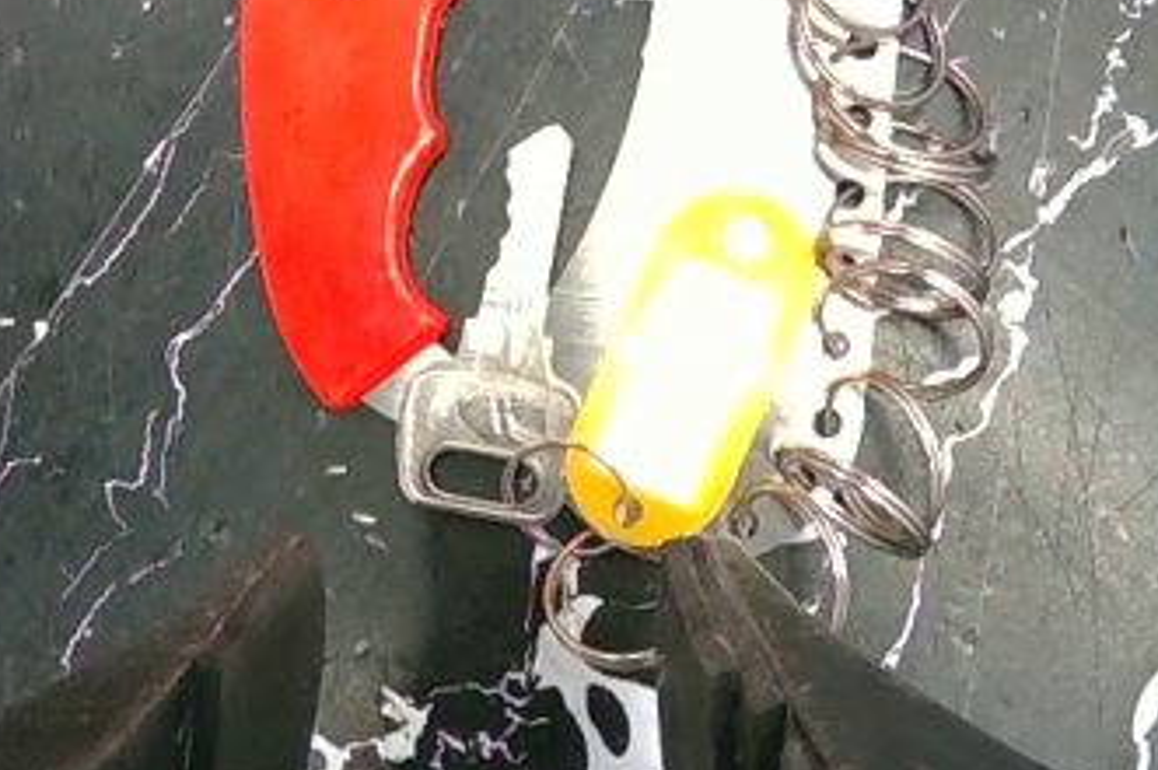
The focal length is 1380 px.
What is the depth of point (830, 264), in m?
0.182
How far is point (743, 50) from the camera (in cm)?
18.4
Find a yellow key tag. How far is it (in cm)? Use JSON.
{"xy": [680, 393], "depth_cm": 17.8}
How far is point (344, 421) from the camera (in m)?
0.191
